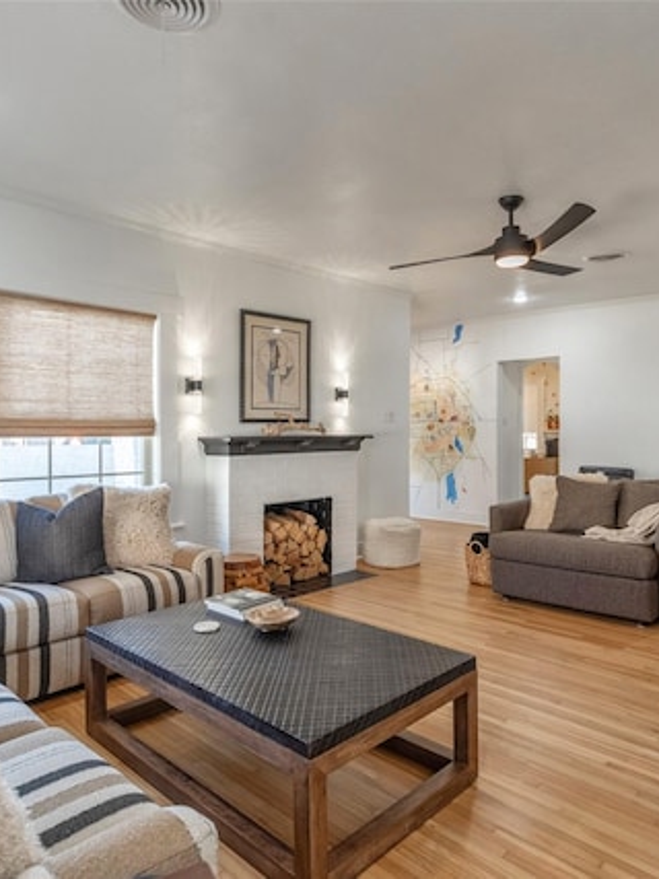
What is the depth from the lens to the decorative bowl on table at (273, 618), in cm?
228.1
